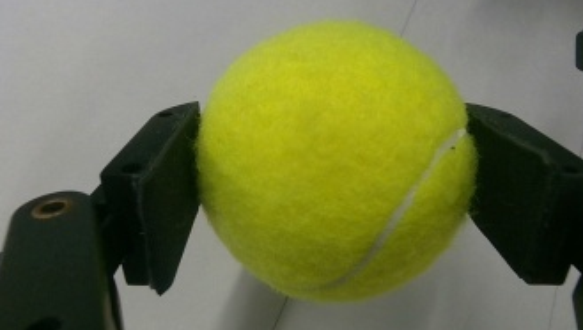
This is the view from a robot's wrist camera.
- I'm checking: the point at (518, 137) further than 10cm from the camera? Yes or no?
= No.
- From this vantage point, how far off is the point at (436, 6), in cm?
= 19.6
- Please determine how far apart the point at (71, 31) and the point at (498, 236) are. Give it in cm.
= 20.3
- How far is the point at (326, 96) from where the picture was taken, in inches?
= 3.1
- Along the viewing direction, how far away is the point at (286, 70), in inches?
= 3.3
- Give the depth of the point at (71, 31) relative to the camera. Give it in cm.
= 18.9
